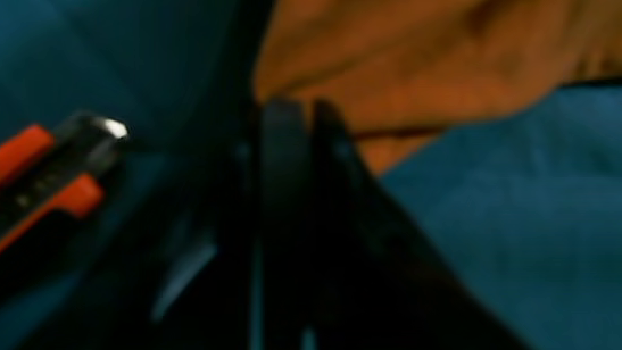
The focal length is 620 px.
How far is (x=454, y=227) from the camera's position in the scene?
0.691 feet

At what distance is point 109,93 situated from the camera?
190mm

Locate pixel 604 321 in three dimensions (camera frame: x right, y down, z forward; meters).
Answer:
(0.102, 0.051, 0.217)

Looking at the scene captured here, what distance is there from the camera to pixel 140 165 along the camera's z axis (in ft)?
0.616

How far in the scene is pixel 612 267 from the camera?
0.223 meters

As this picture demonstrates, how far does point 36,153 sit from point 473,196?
0.462 ft

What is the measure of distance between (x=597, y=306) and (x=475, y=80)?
94mm

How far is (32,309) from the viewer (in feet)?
0.554

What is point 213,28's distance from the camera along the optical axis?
20.4 centimetres

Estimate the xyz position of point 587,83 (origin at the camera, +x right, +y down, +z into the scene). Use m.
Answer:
(0.103, -0.034, 0.236)

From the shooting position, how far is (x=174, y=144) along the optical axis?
19.2 centimetres

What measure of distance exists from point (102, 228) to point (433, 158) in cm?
11.2

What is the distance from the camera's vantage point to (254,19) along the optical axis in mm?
208

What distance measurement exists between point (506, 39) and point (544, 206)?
0.064 meters

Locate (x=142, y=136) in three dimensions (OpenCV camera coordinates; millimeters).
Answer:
(-52, -12, 190)

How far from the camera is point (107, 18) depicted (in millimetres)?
196
